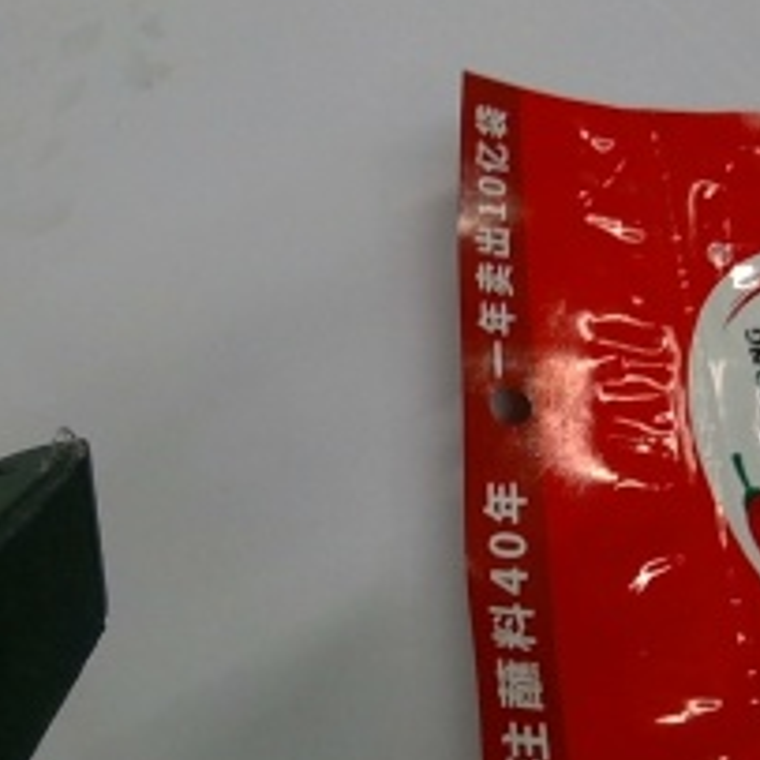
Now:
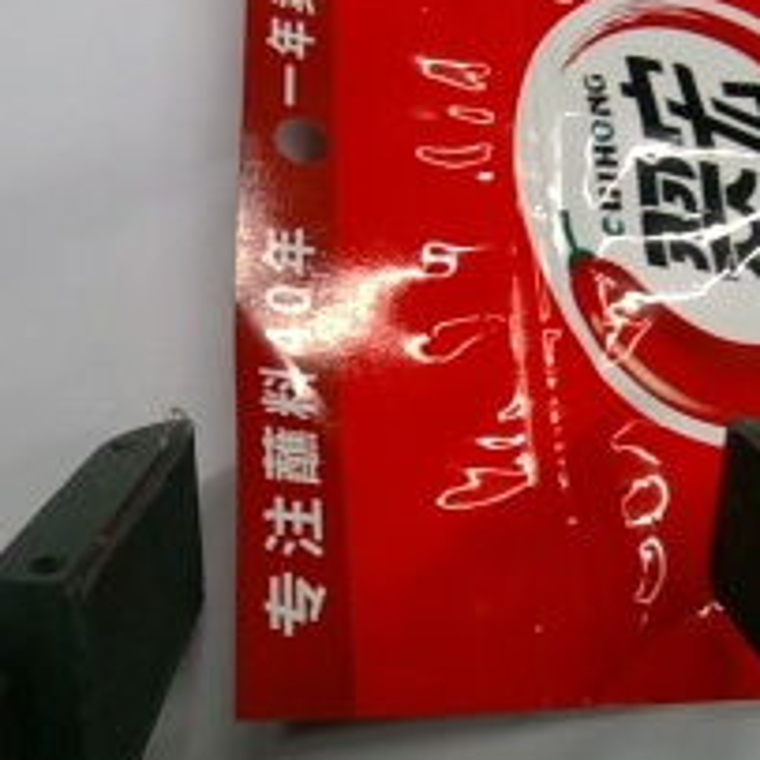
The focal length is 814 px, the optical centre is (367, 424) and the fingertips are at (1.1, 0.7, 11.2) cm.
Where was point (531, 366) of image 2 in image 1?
[716, 598]
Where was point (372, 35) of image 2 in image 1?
[561, 310]
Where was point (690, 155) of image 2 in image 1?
out of view
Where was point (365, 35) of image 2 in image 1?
[555, 310]
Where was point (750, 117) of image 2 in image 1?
out of view
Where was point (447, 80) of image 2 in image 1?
[625, 345]
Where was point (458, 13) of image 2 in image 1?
[631, 284]
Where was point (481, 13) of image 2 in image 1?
[650, 282]
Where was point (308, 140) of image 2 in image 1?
[515, 404]
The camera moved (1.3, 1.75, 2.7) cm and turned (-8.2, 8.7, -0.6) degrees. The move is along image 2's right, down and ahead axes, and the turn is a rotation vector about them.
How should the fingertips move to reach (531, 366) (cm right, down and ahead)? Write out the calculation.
In image 1: (716, 598)
Lens distortion: small
With the camera's turn undone = (716, 598) rotated by (8.2, -8.7, 0.6) degrees = (571, 476)
Disparity in y = 476 − 366 = 110 px
Pixels from centre = 476 − 424 = 52 px
Depth = (focal length × move down − pixels from centre × move ahead) ÷ disparity = (814 × 1.75 − 52 × 2.7) ÷ 110 = (1424.5 − 140.4) ÷ 110 = 1284.1 ÷ 110 = 11.7 cm
Right of the camera = (x − centre x) × depth ÷ focal length = (531 − 367) × 11.7 ÷ 814 = 2.4 cm
Down from the camera = (y − centre y) × depth ÷ focal length = (366 − 424) × 11.7 ÷ 814 = -0.8 cm
Offset = (right, down, depth) − fingertips = (2.4, -0.8, 11.7) − (1.1, 0.7, 11.2) = (1.3, -1.5, 0.5) cm
Between the fingers? maybe
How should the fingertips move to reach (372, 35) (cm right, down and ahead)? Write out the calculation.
In image 1: (561, 310)
Lens distortion: small
With the camera's turn undone = (561, 310) rotated by (8.2, -8.7, 0.6) degrees = (439, 194)
Disparity in y = 194 − 35 = 159 px
Pixels from centre = 194 − 424 = -230 px
Depth = (focal length × move down − pixels from centre × move ahead) ÷ disparity = (814 × 1.75 − (-230) × 2.7) ÷ 159 = (1424.5 − (-621)) ÷ 159 = 2045.5 ÷ 159 = 12.9 cm
Right of the camera = (x − centre x) × depth ÷ focal length = (372 − 367) × 12.9 ÷ 814 = 0.1 cm
Down from the camera = (y − centre y) × depth ÷ focal length = (35 − 424) × 12.9 ÷ 814 = -6.2 cm
Offset = (right, down, depth) − fingertips = (0.1, -6.2, 12.9) − (1.1, 0.7, 11.2) = (-1.0, -6.9, 1.7) cm
Between the fingers? no
